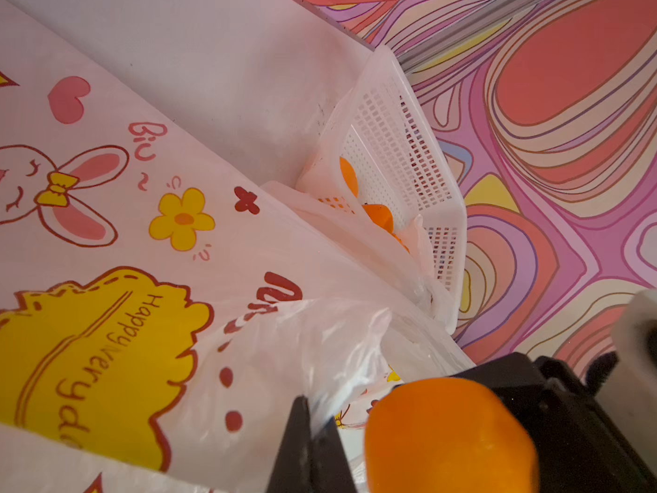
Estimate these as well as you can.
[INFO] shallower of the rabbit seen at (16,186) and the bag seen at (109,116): The rabbit.
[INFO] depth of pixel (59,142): 17.5 centimetres.
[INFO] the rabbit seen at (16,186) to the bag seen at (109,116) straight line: 6.5 centimetres.
